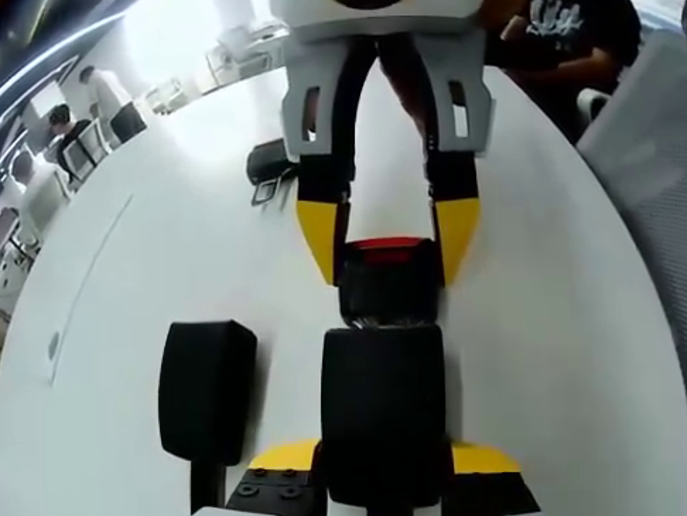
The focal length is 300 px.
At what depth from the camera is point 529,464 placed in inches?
3.50

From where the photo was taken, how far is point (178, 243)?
0.760ft

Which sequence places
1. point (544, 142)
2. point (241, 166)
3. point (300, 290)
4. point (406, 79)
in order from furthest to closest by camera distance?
point (241, 166) → point (544, 142) → point (300, 290) → point (406, 79)

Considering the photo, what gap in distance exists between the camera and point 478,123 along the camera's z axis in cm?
11.7

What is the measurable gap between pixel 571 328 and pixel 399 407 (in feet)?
0.345

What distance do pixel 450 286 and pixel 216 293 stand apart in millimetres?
145

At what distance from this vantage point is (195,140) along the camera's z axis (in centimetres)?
38.1

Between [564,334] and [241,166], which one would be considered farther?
[241,166]

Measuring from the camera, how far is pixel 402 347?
107 millimetres

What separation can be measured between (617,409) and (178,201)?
0.385m

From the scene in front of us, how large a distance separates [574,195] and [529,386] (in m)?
0.156

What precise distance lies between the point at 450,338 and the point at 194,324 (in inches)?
5.06

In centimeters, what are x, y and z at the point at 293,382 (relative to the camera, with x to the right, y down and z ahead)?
(-2.6, 6.1, 13.9)

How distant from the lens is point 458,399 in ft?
0.383

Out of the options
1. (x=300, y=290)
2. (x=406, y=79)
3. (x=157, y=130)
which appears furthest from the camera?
(x=157, y=130)

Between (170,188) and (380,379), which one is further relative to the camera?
(170,188)

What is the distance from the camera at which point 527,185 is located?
0.619 feet

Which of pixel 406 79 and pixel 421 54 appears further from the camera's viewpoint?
pixel 406 79

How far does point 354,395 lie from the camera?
10.1 centimetres

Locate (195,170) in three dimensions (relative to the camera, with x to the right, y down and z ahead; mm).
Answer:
(-172, -106, 310)

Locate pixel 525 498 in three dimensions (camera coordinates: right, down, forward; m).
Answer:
(0.045, 0.061, 0.047)

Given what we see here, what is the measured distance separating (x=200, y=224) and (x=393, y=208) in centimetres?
16.3

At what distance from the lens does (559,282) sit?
0.139 m
